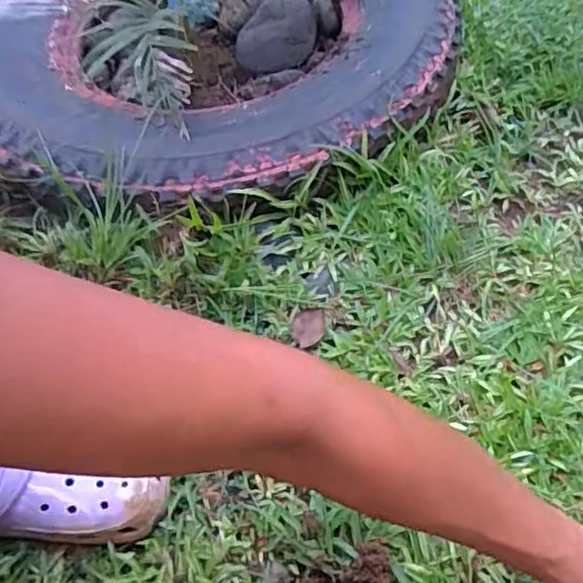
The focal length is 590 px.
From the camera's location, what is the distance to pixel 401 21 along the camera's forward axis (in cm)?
79.3

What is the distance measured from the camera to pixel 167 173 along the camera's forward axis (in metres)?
0.664

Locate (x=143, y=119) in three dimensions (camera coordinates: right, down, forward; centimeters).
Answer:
(-17.1, -20.1, 71.4)

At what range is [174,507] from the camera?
524 mm

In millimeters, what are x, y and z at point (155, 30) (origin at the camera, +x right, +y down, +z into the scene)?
(-156, -303, 711)

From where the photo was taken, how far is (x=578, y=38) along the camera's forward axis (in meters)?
0.865

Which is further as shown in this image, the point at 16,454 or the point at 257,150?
the point at 257,150

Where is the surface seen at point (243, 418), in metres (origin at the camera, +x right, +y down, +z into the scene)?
(-0.019, 0.051, 0.238)

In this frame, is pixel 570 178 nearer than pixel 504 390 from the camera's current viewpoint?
No

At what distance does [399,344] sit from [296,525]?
8.19 inches

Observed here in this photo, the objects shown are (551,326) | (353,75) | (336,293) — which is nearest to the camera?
(551,326)

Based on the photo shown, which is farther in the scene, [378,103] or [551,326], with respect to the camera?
[378,103]

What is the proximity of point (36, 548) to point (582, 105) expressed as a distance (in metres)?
0.831

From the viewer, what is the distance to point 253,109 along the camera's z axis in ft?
2.384

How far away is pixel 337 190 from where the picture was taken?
27.11 inches

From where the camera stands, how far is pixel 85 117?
72.0 centimetres

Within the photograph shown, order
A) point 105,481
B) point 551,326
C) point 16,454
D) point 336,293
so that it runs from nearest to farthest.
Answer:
1. point 16,454
2. point 105,481
3. point 551,326
4. point 336,293

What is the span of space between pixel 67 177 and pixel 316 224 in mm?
281

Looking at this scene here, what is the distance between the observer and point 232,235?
0.648m

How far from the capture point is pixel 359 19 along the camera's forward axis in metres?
0.838

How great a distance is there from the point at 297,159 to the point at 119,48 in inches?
11.46

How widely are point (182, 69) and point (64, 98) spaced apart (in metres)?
0.175

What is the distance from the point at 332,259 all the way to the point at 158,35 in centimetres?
33.3
